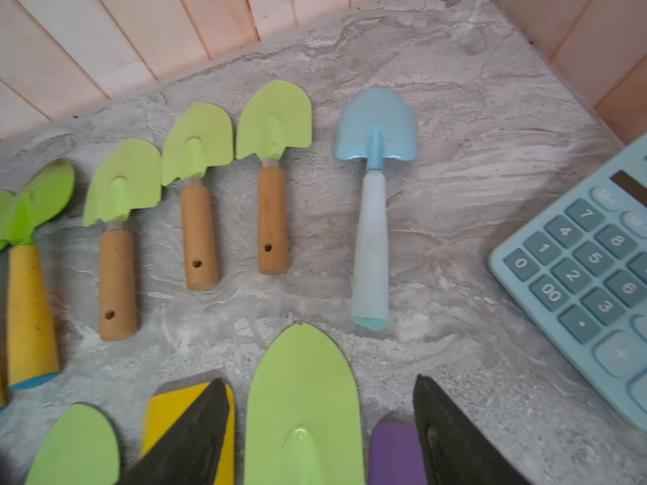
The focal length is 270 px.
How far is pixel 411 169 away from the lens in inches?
9.01

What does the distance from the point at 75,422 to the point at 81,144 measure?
251 millimetres

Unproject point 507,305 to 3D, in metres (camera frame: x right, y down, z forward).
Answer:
(0.126, 0.040, 0.185)

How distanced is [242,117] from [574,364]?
1.023 ft

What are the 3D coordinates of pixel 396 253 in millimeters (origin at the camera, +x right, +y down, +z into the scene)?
(56, 8, 208)

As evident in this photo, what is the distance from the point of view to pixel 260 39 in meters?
0.32

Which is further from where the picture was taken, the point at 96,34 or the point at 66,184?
the point at 96,34

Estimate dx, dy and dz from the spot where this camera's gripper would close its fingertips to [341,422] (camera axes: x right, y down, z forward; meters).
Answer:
(0.011, 0.057, 0.077)

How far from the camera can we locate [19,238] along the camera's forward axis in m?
0.23

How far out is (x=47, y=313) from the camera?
213 mm

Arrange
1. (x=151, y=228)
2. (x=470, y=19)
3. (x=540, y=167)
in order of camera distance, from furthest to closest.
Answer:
1. (x=470, y=19)
2. (x=151, y=228)
3. (x=540, y=167)

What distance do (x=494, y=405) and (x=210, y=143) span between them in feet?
0.94

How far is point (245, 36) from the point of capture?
31.5cm

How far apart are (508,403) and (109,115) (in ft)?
1.43

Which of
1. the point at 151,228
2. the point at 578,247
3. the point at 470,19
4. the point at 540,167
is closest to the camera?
the point at 578,247

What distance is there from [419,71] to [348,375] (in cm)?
26.2

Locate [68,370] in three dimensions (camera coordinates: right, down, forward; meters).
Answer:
(-0.199, 0.093, 0.213)

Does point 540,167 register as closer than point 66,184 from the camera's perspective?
Yes

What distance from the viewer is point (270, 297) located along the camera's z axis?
0.21 meters

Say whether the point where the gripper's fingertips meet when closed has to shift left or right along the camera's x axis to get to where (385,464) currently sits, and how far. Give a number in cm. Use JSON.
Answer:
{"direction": "right", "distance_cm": 3.6}

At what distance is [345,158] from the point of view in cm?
22.0

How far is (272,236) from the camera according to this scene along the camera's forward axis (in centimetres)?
20.1

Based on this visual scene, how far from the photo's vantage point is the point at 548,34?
26.1 cm

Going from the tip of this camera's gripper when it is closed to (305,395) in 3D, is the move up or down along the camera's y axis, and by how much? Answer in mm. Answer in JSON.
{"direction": "down", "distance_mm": 44}

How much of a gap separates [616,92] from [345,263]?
0.879 ft

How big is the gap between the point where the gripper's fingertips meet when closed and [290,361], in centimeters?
10.2

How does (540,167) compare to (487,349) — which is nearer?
(487,349)
